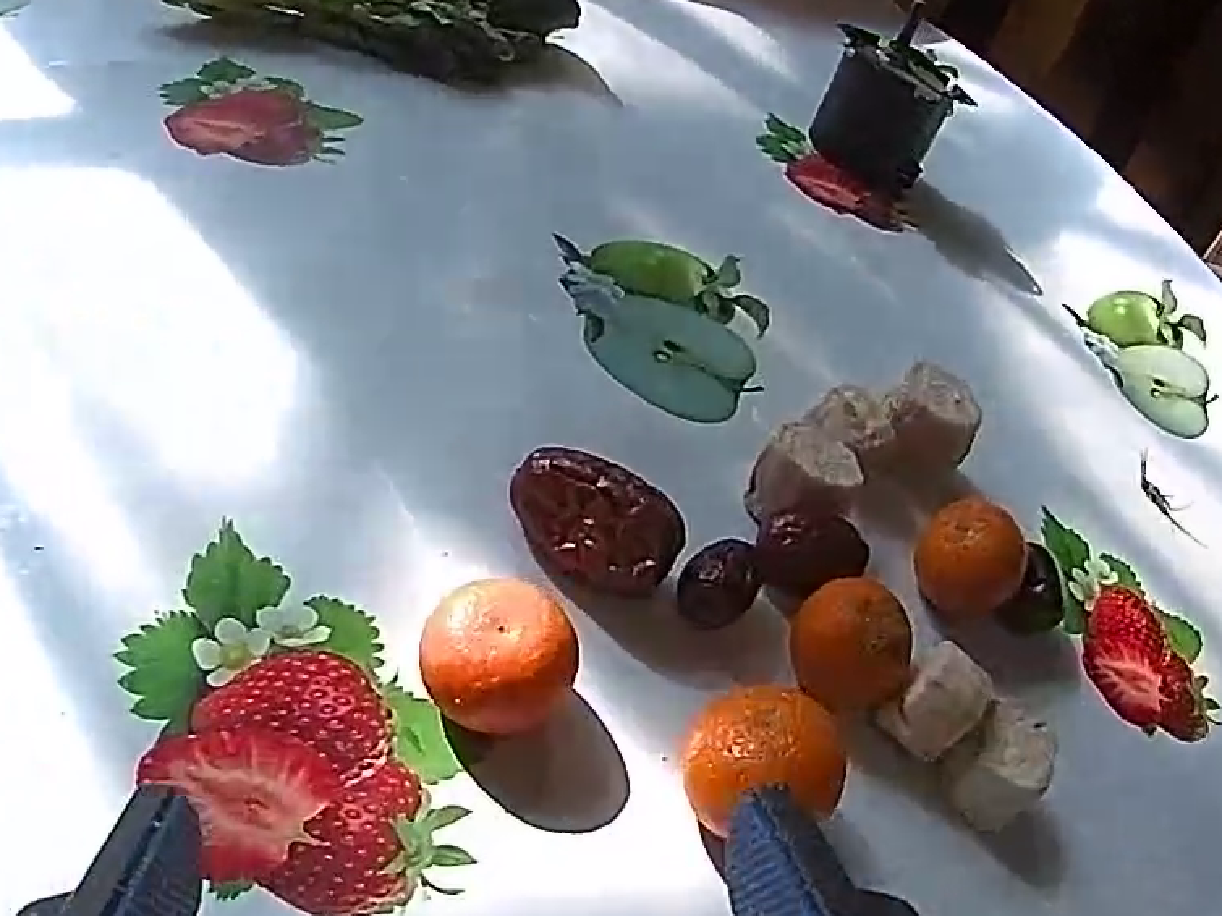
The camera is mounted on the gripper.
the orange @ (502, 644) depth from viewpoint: 19.8 cm
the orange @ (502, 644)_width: 3.2 cm
